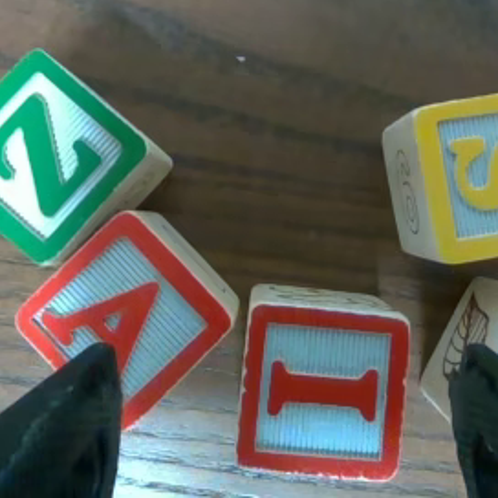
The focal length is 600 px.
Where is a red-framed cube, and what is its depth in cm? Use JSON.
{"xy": [138, 295], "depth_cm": 10.6}
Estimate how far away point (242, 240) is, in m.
0.14
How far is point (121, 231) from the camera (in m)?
0.11
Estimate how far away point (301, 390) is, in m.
0.10
